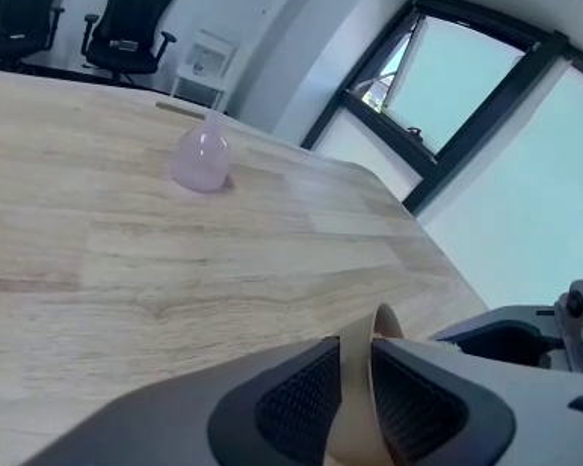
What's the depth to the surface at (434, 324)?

0.33 m

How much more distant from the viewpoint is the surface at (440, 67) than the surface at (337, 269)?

0.65 m

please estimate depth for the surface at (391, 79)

1.32 m

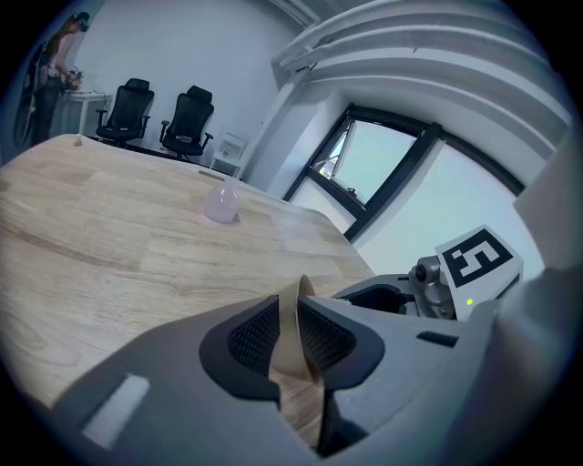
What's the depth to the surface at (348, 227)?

1.08 m

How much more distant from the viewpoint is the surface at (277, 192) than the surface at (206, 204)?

1.33 m

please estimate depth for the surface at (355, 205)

1.03 m

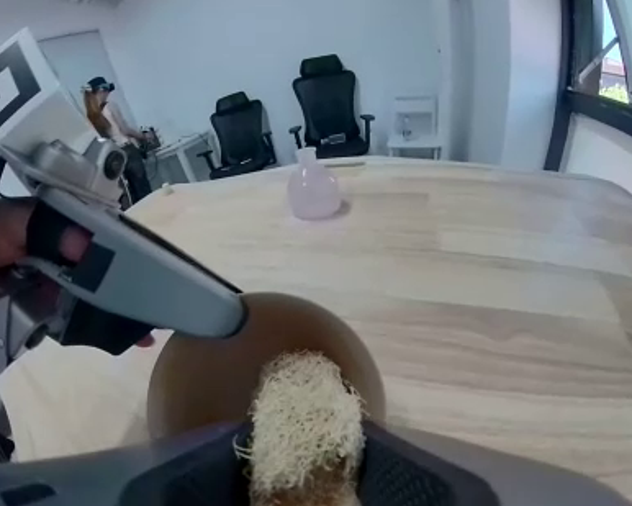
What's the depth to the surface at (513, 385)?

0.13 m

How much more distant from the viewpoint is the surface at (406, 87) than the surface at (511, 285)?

1.70 m

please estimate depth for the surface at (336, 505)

0.06 m

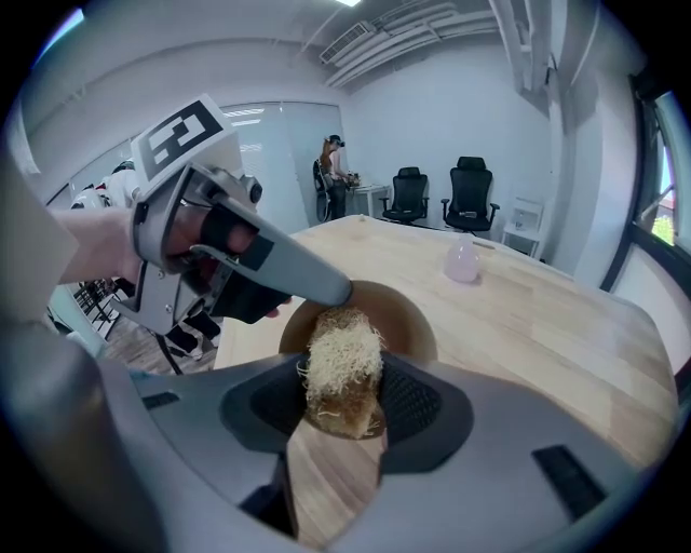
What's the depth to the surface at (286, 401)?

0.07 m

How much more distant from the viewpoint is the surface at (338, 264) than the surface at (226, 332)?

0.18 m

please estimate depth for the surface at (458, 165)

1.56 m

